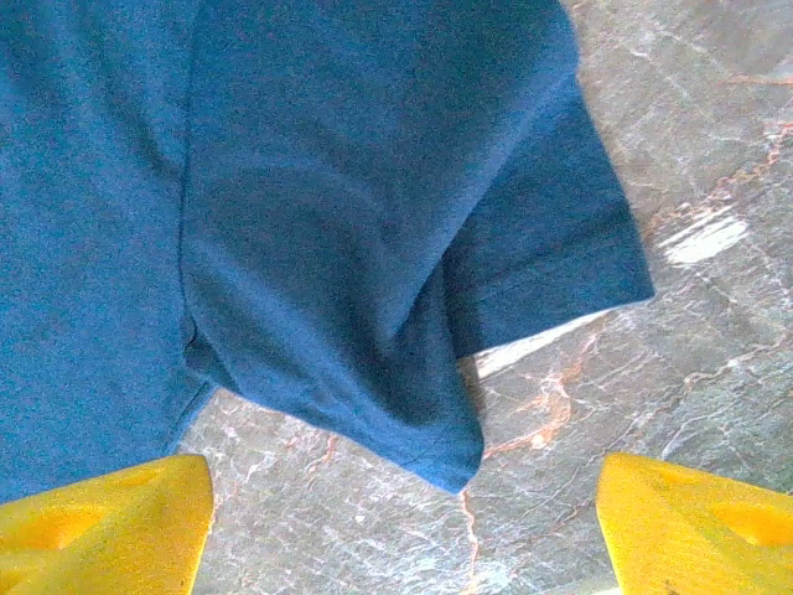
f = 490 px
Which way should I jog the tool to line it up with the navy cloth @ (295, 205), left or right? left
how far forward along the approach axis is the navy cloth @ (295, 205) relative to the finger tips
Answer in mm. 97
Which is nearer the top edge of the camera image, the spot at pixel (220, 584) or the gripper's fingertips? the gripper's fingertips
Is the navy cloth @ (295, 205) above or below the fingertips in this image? above
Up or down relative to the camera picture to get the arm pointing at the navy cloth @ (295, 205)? up
